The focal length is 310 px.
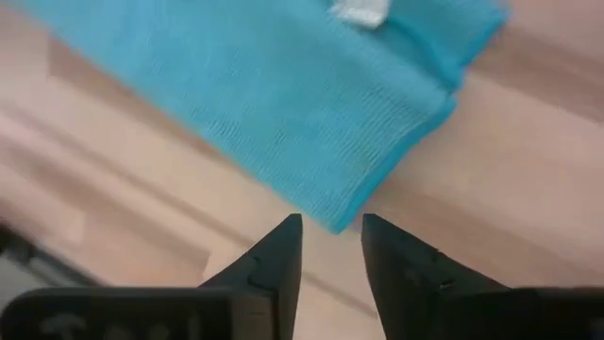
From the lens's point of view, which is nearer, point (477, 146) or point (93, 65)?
point (477, 146)

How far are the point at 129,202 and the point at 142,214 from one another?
12mm

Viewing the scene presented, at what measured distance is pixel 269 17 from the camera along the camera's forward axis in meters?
0.138

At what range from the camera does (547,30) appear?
11.2 centimetres

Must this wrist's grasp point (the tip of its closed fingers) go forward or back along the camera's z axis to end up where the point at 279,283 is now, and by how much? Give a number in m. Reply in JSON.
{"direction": "back", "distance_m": 0.049}

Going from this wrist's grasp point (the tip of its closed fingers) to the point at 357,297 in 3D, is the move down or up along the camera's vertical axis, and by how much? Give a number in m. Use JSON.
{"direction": "down", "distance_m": 0.052}

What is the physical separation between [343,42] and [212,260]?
5.95 inches

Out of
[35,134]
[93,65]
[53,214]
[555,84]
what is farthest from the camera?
[53,214]

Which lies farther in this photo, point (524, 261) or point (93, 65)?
point (93, 65)

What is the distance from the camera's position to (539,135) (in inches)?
4.82

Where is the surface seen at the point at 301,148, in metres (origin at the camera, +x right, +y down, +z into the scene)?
(-0.001, -0.011, 0.150)

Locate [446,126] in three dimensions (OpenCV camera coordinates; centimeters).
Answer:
(6.2, -2.0, 13.2)

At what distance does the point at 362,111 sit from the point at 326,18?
0.043m

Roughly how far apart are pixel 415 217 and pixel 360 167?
1.48 inches

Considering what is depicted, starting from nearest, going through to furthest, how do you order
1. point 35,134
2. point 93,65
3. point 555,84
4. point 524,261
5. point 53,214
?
point 555,84
point 524,261
point 93,65
point 35,134
point 53,214

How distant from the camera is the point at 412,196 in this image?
5.75 inches

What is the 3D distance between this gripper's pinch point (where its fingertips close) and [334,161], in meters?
0.043

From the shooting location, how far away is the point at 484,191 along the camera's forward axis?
135mm

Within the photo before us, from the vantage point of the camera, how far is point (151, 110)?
17.6cm

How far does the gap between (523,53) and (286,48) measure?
96mm

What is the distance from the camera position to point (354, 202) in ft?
0.482

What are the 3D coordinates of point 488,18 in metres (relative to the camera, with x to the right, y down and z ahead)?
(0.071, -0.058, 0.115)

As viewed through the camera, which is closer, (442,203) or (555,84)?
(555,84)

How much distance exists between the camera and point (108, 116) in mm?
187

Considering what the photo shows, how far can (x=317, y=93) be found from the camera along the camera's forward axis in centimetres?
14.2

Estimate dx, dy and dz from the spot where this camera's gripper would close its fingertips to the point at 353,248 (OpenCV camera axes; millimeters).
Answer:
(17, 23, 55)

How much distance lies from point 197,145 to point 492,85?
147 millimetres
